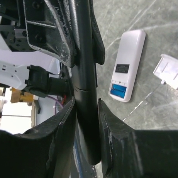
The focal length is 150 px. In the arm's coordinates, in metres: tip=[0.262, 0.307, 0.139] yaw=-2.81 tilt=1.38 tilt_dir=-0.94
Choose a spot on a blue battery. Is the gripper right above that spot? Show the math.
Blue battery: pixel (120, 91)
Spot straight below the gripper: (167, 114)
Gap right in the picture ≈ -0.077 m
Gap up in the picture ≈ 0.052 m
Picture right, in the arm's axes = (cos(yaw), sin(yaw)) = (cos(-2.81), sin(-2.81)) = (-0.946, -0.326)
Picture up, in the arm's axes = (-sin(yaw), cos(yaw)) = (0.326, -0.946)
Move = gap right × picture right + gap up × picture up = -0.077 × (-0.946, -0.326) + 0.052 × (0.326, -0.946) = (0.090, -0.024) m
Goal = tip + move = (0.262, 0.307) + (0.090, -0.024) = (0.352, 0.283) m
Distance to move = √(0.090² + (-0.024)²) = 0.093 m
Lined up (within 0.02 m)? 0.093 ≥ 0.02, so no
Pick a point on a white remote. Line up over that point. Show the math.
White remote: pixel (131, 50)
Spot straight below the gripper: (167, 114)
Gap right in the picture ≈ -0.038 m
Gap up in the picture ≈ 0.117 m
Picture right, in the arm's axes = (cos(yaw), sin(yaw)) = (cos(-2.81), sin(-2.81)) = (-0.946, -0.326)
Picture up, in the arm's axes = (-sin(yaw), cos(yaw)) = (0.326, -0.946)
Move = gap right × picture right + gap up × picture up = -0.038 × (-0.946, -0.326) + 0.117 × (0.326, -0.946) = (0.074, -0.098) m
Goal = tip + move = (0.262, 0.307) + (0.074, -0.098) = (0.336, 0.209) m
Distance to move = √(0.074² + (-0.098)²) = 0.123 m
Lined up before the move (within 0.02 m)? 0.123 ≥ 0.02, so no
